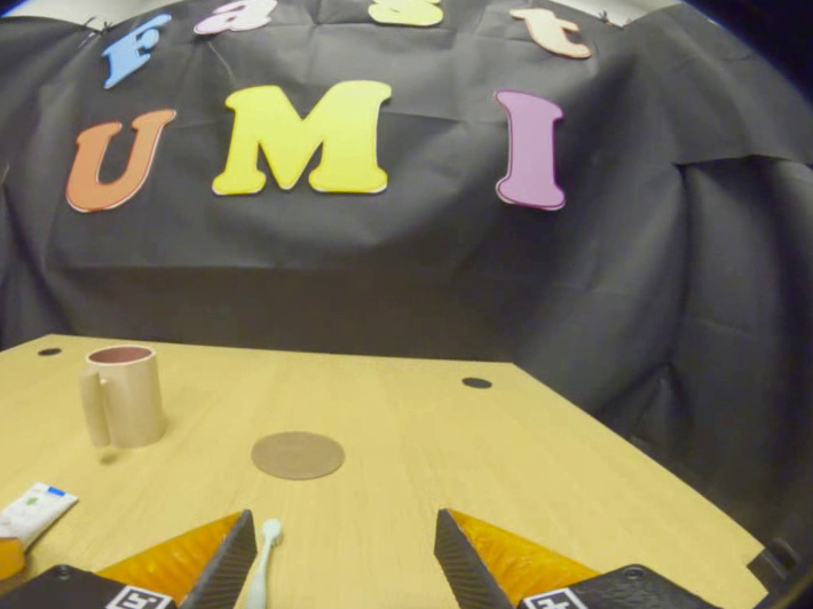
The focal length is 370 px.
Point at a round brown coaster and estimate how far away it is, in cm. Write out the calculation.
Position in the image: (294, 455)
Edges: (252, 455), (344, 455)
Size in the image = 344 - 252 = 92 px
True size ≈ 9.0 cm
Depth = focal length · true size / size in the image = 370 · 9.0 / 92 = 36.2 cm
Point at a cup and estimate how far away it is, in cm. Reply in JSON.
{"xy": [121, 369], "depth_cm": 29.9}
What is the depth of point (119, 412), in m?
0.30
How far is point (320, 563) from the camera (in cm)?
20.5
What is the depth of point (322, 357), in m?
0.70
